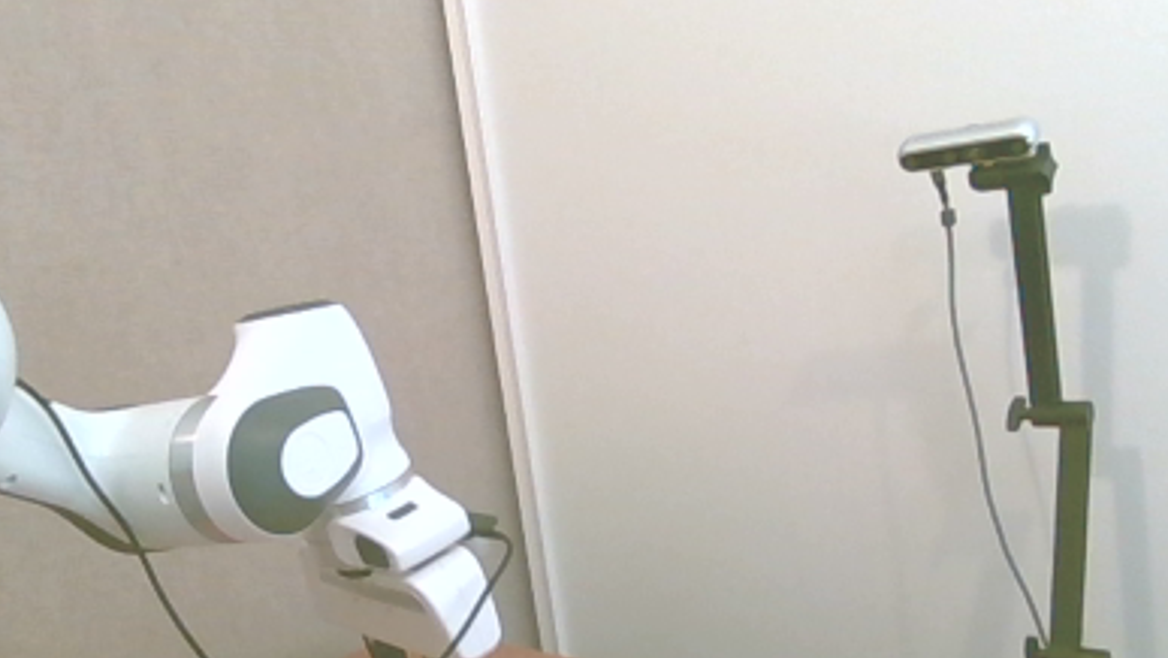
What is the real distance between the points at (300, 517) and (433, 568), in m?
0.10
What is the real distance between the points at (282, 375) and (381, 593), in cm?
18.5
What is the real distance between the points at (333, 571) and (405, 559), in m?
0.14
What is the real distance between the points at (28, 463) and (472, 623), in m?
0.29
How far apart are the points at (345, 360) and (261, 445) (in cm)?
10.4
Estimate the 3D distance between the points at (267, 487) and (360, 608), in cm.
20.0
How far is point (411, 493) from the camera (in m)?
0.82
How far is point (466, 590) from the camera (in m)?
0.79
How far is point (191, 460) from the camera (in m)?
0.70
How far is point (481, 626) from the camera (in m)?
0.80
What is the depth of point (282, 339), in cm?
75.2
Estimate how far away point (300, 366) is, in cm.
75.0
